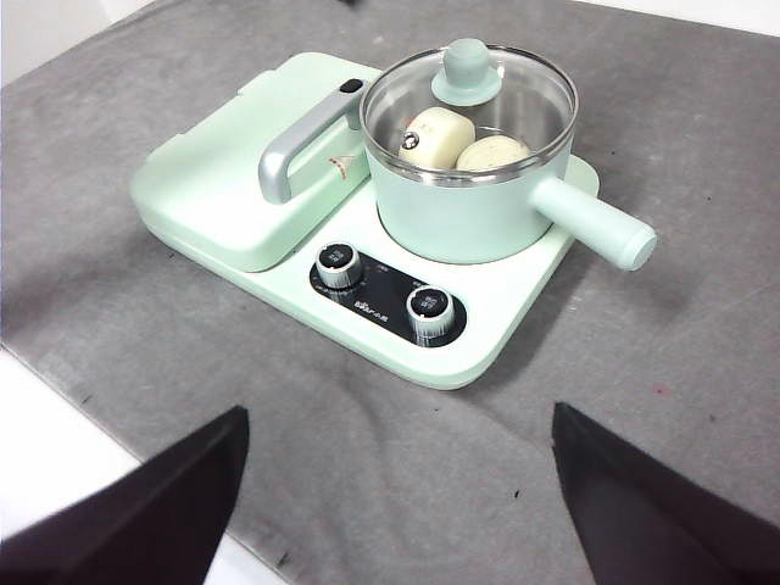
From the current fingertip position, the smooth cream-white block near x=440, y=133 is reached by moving 2.9 cm right, 3.5 cm up and 30.4 cm forward.
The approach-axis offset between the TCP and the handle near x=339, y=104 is 37.4 cm.
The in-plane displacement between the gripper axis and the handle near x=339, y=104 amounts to 5.0 cm left and 5.2 cm up.
